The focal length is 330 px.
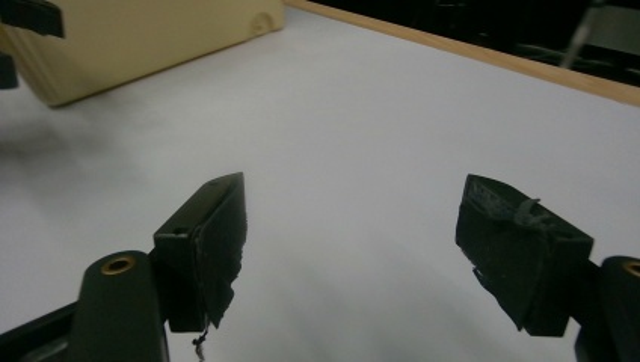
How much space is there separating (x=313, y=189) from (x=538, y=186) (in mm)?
172

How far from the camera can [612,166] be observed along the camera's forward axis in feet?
0.86

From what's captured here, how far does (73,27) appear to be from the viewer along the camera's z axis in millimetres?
318

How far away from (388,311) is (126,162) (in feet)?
0.81

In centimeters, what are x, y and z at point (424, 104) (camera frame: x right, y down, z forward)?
(10.8, -7.8, 33.7)

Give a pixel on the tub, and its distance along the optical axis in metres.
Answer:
(142, 38), 0.369 metres

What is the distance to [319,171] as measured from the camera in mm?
268

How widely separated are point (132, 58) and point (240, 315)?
33.3 cm

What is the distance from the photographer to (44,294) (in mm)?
194

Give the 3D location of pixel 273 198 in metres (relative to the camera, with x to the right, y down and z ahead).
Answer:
(-0.034, 0.013, 0.247)

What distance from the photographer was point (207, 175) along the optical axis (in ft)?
0.88

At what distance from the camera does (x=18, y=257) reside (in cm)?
21.4

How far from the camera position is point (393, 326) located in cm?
17.6

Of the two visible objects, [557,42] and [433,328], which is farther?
[557,42]

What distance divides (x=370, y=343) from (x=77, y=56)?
38.2 centimetres

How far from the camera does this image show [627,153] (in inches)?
10.80

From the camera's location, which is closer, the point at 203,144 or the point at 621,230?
the point at 621,230

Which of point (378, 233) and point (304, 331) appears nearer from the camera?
point (304, 331)
